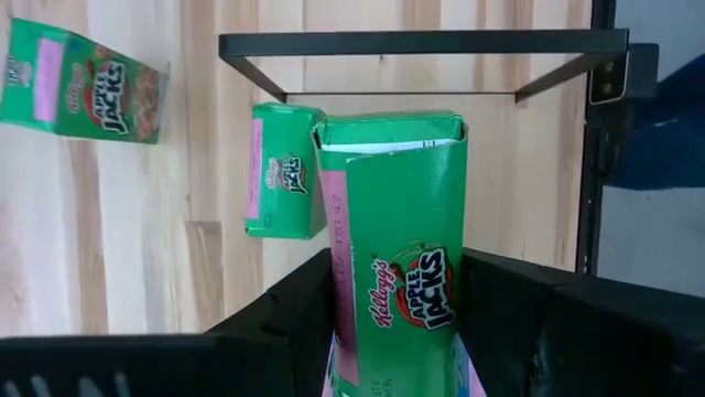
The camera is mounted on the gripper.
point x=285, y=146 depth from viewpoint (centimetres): 19.0
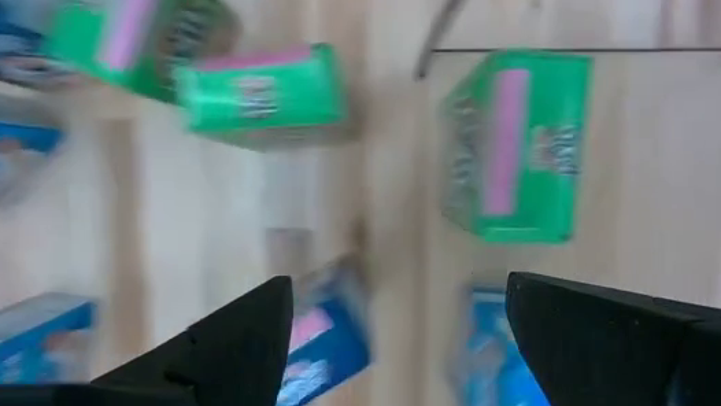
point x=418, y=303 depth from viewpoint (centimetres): 34.4
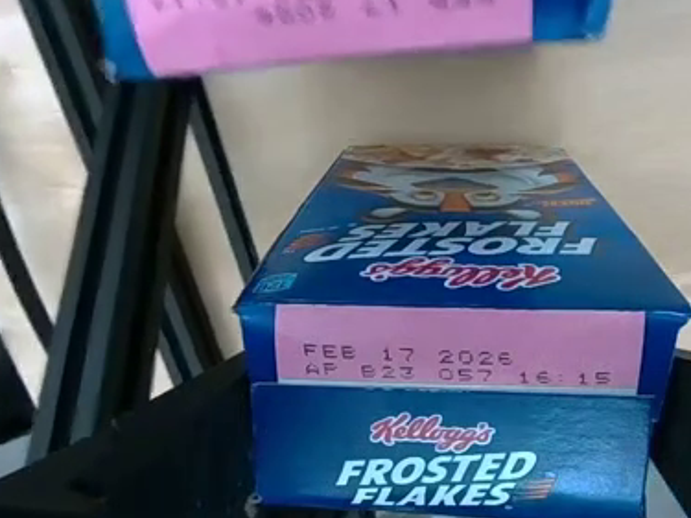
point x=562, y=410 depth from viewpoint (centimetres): 9.2
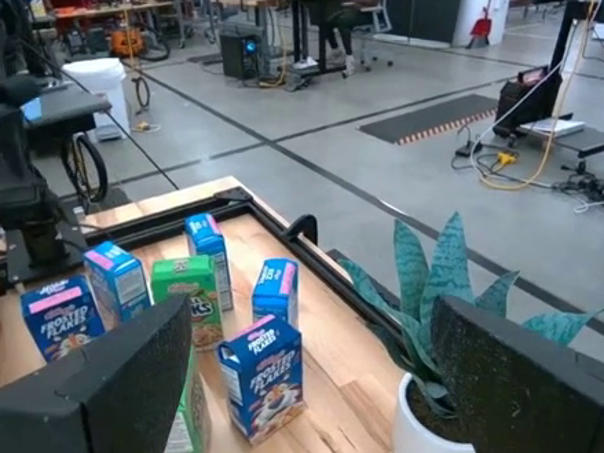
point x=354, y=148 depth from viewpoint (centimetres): 352.5
